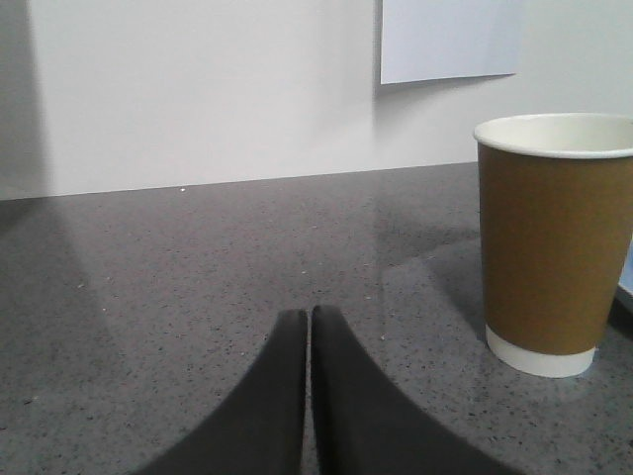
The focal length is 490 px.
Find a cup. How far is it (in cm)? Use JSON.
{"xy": [548, 247], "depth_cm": 24.5}
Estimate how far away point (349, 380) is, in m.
0.085
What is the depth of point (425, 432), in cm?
6.9
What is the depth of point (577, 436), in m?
0.224
